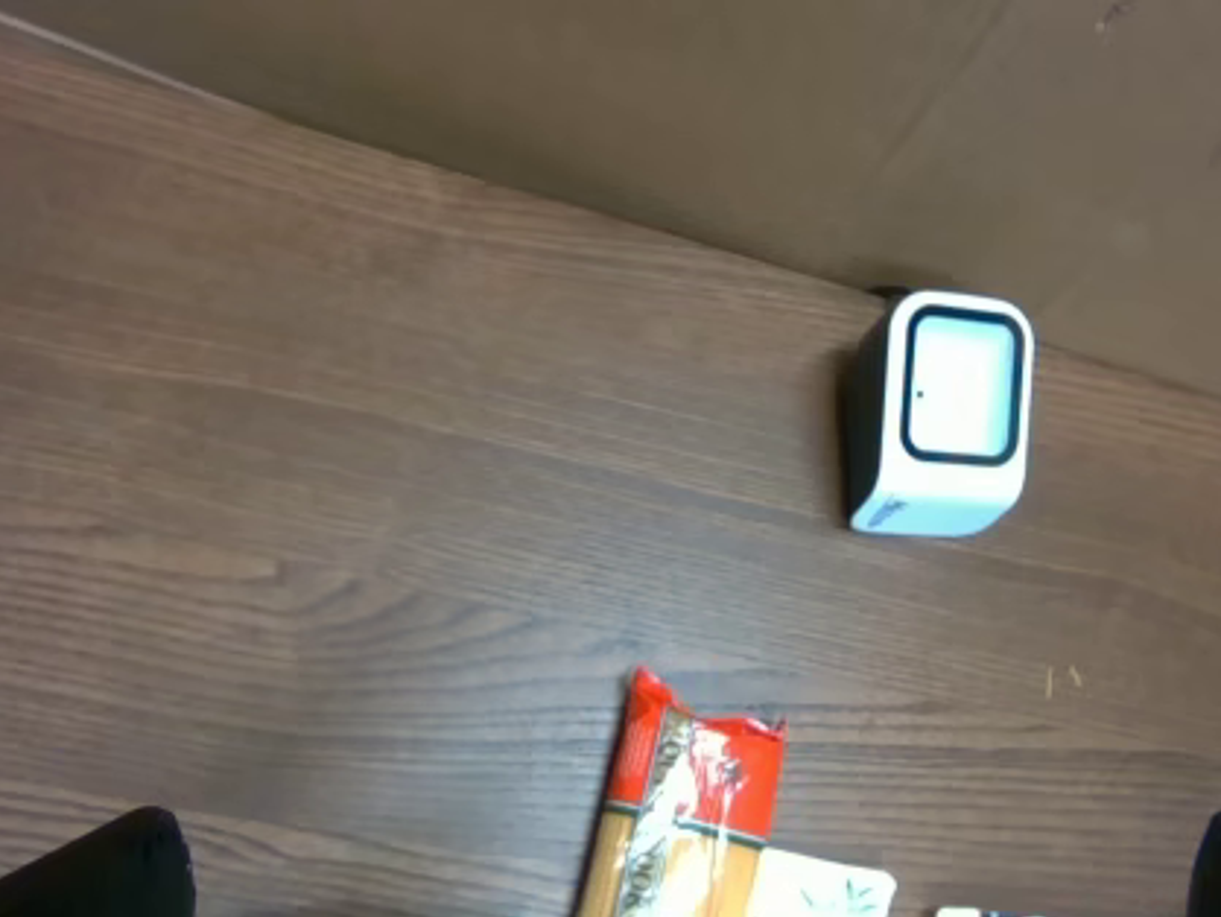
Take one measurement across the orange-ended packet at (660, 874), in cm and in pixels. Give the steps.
Actual span ≈ 7.8 cm
Edges: (592, 859), (748, 895)
Apparent span = √((748 - 592)² + (895 - 859)²) = 160 px
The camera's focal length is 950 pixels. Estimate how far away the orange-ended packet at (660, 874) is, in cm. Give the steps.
Depth = focal length · actual span / apparent span = 950 · 7.8 / 160 = 46.3 cm
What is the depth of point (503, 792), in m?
0.47
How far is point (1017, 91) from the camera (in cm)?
46.1
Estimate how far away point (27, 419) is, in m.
0.47
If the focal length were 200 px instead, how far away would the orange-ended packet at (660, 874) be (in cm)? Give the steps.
Depth = focal length · actual span / apparent span = 200 · 7.8 / 160 = 9.8 cm
